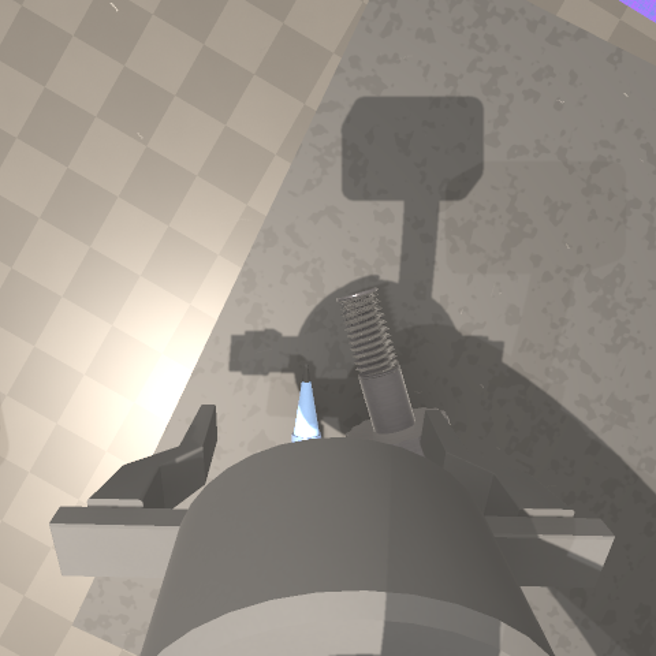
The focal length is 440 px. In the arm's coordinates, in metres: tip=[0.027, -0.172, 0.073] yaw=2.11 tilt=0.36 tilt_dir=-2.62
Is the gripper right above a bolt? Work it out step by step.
Bolt: pixel (380, 377)
Where the gripper would land: (310, 389)
Gap right in the image ≈ 0.030 m
Gap up in the image ≈ 0.009 m
Image right, in the arm's axes = (cos(yaw), sin(yaw)) = (cos(2.11), sin(2.11)) = (-0.513, 0.858)
Image up, in the arm's axes = (-sin(yaw), cos(yaw)) = (-0.858, -0.513)
Move = gap right × image right + gap up × image up = 0.030 × (-0.513, 0.858) + 0.009 × (-0.858, -0.513) = (-0.023, 0.021) m
New position = tip + move = (0.027, -0.172) + (-0.023, 0.021) = (0.004, -0.151) m
Distance to move = √((-0.023)² + 0.021²) = 0.031 m
Lined up (within 0.02 m)? 0.031 ≥ 0.02, so no
